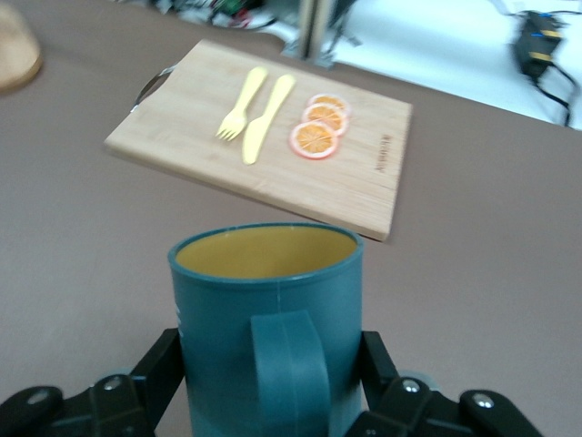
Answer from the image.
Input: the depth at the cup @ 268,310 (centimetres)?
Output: 10.6
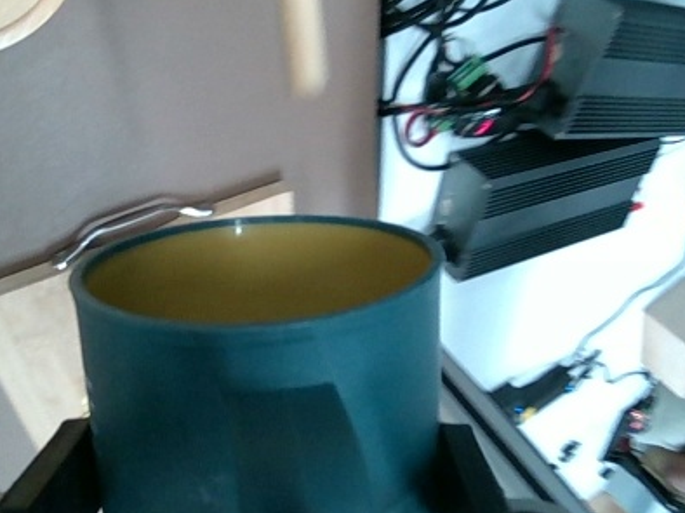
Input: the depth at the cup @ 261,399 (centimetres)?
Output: 10.4
